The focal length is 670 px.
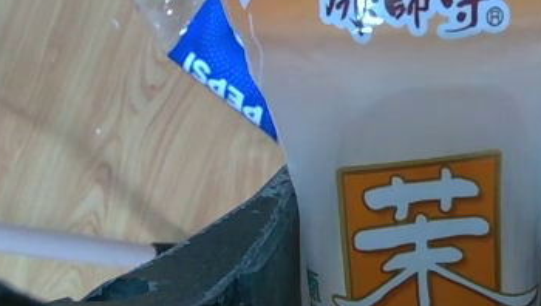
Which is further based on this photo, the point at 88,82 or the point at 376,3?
the point at 88,82

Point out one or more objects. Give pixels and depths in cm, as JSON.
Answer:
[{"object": "Pepsi bottle", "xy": [197, 20], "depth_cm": 34.7}, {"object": "orange-labelled bottle", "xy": [413, 13], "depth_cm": 7.4}]

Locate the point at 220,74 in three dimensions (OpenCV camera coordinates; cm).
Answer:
(-2.3, -3.8, 33.6)

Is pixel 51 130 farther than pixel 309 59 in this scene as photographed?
Yes

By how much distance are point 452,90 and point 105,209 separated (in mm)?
371

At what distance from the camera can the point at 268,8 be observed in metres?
0.080

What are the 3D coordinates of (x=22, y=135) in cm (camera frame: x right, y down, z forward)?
(-14.8, -1.3, 45.4)

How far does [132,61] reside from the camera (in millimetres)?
412

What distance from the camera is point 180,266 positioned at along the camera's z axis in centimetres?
8.8

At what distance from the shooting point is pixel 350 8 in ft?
0.247

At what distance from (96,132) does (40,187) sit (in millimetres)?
53

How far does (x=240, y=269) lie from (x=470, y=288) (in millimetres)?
32

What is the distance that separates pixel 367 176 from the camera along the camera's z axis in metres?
0.087

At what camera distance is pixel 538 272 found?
89 millimetres

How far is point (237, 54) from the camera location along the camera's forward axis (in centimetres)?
33.0

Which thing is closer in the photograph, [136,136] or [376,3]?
[376,3]

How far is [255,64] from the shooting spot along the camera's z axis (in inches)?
3.46
